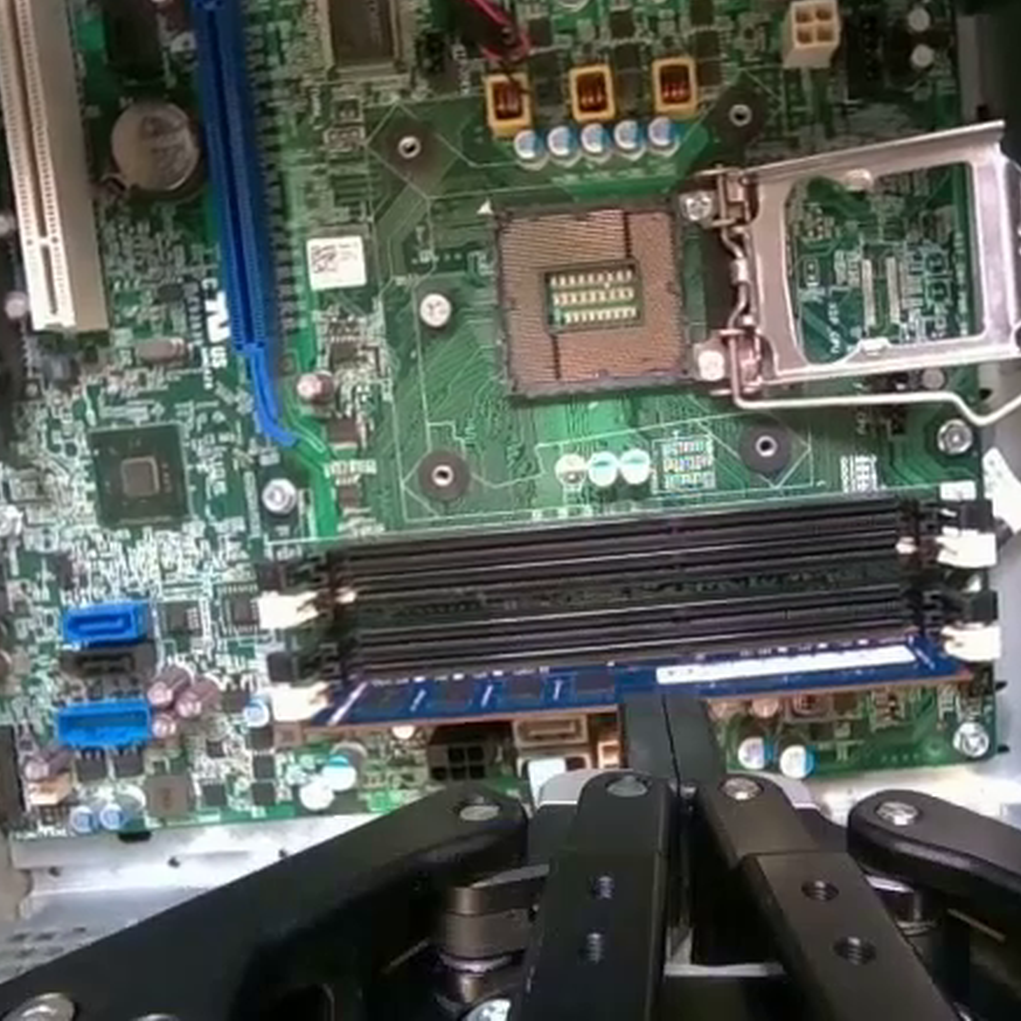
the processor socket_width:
0.040 m
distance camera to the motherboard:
0.214 m
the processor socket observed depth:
0.209 m
